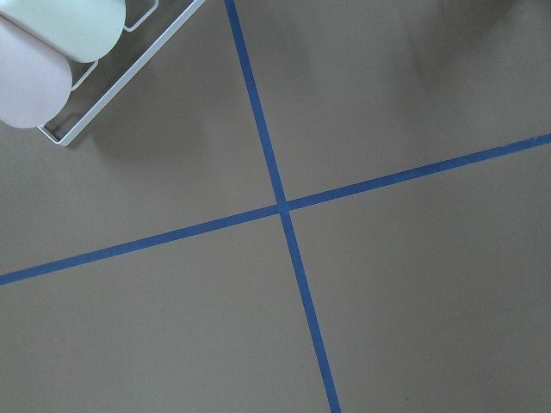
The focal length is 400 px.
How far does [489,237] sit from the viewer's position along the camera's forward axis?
40.7 centimetres

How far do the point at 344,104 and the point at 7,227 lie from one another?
376mm

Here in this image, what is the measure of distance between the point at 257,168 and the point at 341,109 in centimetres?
10.5

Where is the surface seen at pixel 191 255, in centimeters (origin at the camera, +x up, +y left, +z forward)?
(-4.8, 8.7, 41.4)

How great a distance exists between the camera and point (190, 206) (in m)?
0.42

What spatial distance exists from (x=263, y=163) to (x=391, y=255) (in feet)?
0.53

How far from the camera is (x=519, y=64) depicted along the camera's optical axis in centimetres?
41.0

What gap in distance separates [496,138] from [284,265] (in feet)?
0.83

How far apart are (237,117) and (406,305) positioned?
0.854ft

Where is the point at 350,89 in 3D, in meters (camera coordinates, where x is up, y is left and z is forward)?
(0.124, -0.077, 0.414)

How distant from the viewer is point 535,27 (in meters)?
0.41

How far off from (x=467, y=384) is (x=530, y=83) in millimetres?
315

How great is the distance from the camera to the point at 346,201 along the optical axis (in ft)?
1.35

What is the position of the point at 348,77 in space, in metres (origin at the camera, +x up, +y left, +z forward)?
(0.136, -0.075, 0.414)

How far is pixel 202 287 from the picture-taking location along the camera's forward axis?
0.41 m

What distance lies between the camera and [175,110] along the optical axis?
41.8cm

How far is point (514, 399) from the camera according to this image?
0.40 m

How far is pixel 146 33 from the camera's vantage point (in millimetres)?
417
